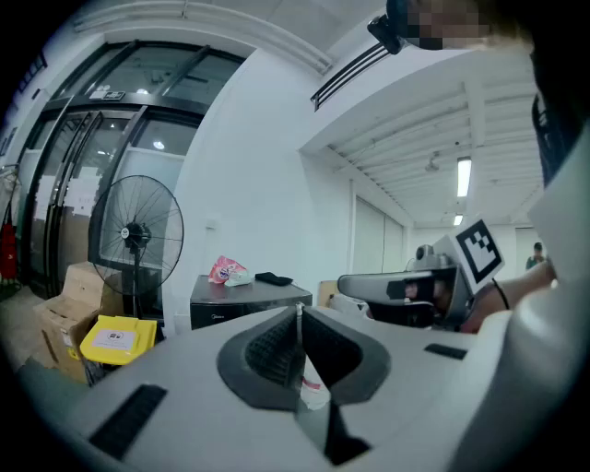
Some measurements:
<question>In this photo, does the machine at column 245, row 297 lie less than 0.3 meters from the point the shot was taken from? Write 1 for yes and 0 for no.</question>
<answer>0</answer>
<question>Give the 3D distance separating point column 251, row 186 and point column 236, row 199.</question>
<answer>0.22 meters</answer>
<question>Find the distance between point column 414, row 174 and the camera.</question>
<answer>2.12 meters</answer>
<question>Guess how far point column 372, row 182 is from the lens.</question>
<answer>2.87 meters</answer>
